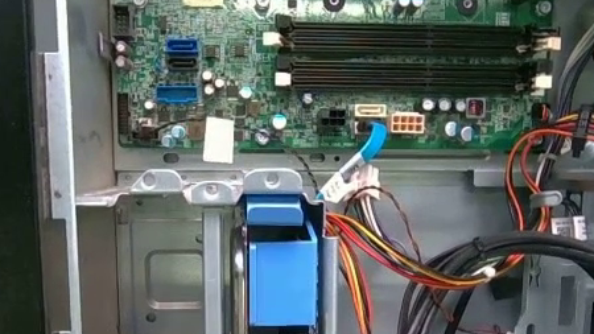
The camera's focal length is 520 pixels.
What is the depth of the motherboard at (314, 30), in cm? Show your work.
Actual size ≈ 23.8 cm
Opposite edges: (112, 30), (553, 30)
Size in pixels = 553 - 112 = 441 px
Distance from the camera = focal length · actual size / size in pixels = 520 · 23.8 / 441 = 28.1 cm
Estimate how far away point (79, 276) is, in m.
0.151
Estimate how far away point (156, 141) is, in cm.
29.0
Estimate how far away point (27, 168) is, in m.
0.136
